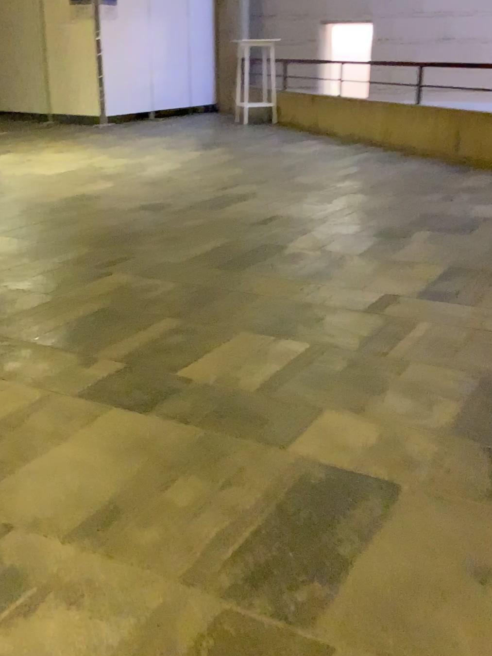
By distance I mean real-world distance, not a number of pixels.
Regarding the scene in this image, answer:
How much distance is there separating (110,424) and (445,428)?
3.20 feet

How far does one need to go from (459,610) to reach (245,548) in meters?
0.46

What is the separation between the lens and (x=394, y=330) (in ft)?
9.88

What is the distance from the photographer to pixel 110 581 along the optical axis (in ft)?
5.25

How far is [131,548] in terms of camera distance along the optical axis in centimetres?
171

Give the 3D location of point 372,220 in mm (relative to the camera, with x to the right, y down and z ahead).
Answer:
(787, -667, 4813)

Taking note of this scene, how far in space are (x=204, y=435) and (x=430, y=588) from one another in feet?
2.71

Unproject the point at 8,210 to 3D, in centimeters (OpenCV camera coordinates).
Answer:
(-153, -76, 496)

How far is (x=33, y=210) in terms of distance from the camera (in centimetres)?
497

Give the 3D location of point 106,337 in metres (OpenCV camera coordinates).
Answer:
(-0.53, 0.04, 2.95)

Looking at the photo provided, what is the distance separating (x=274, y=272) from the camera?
3.79 metres

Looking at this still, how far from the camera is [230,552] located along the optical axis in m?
1.69

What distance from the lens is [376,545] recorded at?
1.72 m

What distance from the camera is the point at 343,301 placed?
3.36m

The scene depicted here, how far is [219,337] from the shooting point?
116 inches

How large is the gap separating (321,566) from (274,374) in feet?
3.36
